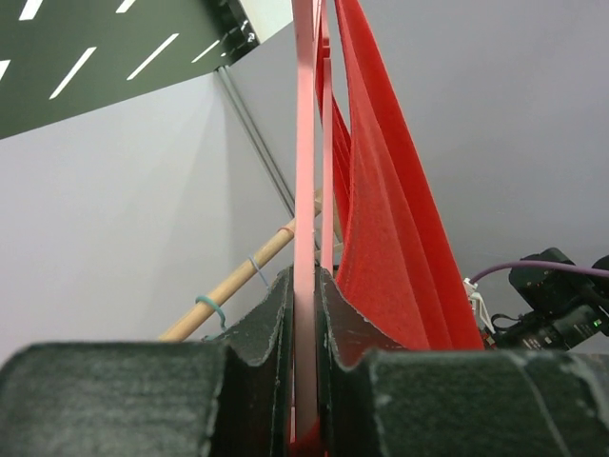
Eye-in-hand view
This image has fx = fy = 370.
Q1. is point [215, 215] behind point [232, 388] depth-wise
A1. yes

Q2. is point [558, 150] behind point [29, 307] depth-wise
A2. yes

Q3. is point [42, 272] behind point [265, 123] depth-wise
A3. no

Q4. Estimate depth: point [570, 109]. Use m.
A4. 0.671 m

